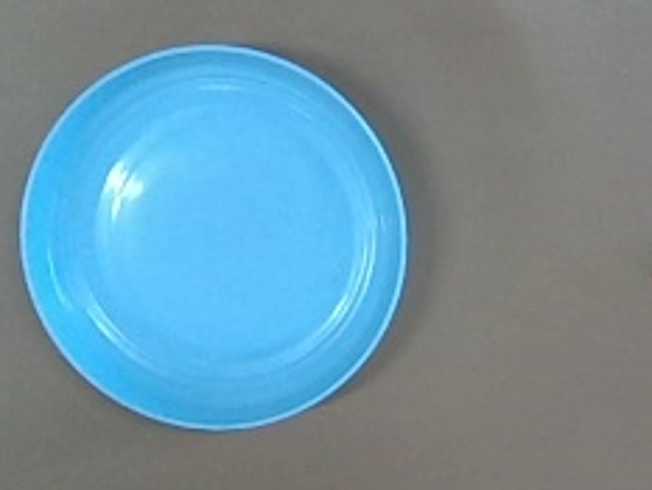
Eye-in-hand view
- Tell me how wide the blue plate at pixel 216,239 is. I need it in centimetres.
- Roughly 19.8cm.
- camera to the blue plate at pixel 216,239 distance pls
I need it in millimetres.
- Looks like 574mm.
